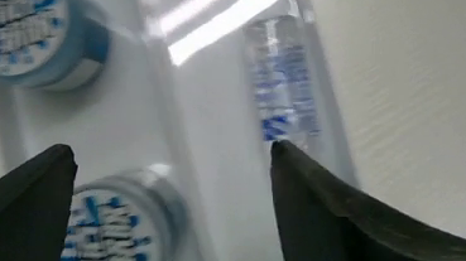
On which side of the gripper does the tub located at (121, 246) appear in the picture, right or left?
left
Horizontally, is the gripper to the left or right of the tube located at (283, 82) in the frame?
left
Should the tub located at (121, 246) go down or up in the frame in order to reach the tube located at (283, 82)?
up
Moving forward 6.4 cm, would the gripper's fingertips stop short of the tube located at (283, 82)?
Yes.
